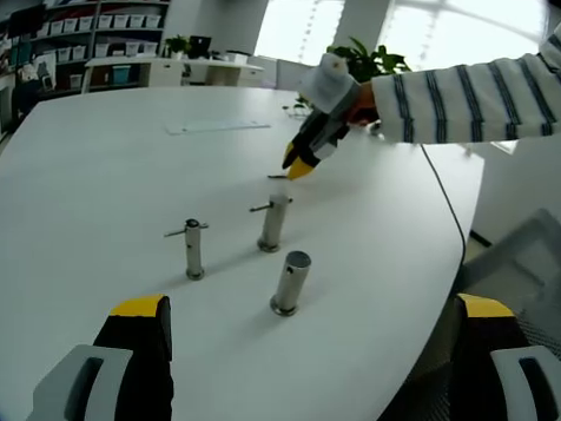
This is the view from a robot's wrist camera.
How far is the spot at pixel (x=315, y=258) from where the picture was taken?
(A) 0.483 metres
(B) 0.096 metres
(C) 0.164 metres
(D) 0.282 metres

(D) 0.282 metres

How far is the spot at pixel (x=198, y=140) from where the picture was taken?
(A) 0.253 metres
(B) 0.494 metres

(B) 0.494 metres

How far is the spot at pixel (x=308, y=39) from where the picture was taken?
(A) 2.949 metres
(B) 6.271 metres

(A) 2.949 metres

